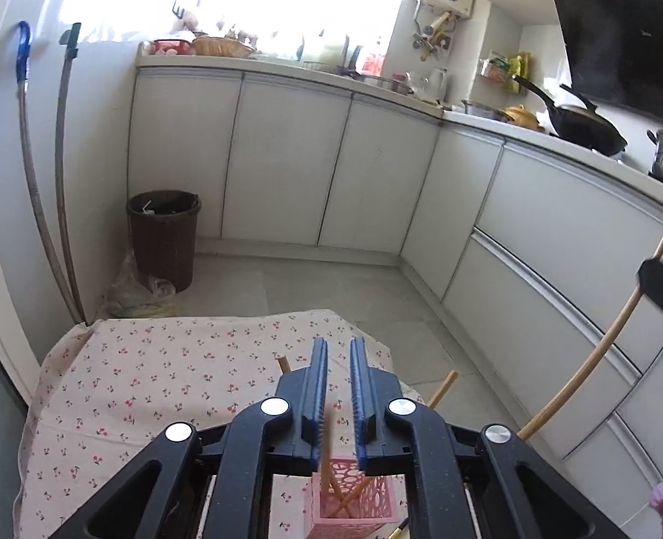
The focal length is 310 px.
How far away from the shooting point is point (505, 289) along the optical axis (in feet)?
2.70

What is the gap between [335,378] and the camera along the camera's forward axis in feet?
1.56

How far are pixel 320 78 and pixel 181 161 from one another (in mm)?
576

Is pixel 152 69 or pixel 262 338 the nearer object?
pixel 262 338

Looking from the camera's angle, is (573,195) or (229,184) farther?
(229,184)

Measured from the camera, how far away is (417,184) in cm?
126.8

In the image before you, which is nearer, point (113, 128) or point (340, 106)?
point (113, 128)

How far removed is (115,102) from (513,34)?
1.94 meters

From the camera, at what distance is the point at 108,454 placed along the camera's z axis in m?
0.26

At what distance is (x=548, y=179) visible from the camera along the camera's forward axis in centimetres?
67.2

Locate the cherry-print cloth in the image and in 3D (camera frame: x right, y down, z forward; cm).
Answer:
(151, 386), at (-26.3, 16.8, 37.1)

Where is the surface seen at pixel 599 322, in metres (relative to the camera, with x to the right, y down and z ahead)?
(0.626, 0.122, 0.511)

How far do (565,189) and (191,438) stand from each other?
888mm

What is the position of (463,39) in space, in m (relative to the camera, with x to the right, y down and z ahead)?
(0.739, -1.323, 1.281)

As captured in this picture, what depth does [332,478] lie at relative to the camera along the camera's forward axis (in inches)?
10.04

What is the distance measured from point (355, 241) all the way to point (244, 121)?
0.69 metres

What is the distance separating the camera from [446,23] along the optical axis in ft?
4.13

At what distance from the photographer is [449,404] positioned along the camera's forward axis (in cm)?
79.8

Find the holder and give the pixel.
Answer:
(351,506)
